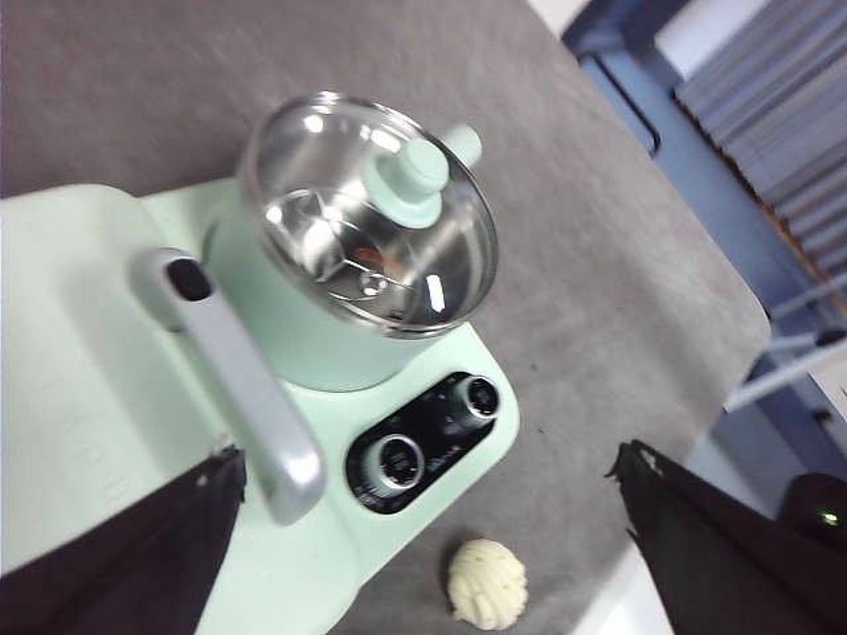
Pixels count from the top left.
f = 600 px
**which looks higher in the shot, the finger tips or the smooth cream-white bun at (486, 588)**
The finger tips.

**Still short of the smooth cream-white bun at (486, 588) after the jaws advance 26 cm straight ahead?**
Nope.

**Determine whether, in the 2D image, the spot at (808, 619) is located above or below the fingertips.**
Below.

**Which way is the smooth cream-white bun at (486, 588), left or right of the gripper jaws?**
Right.

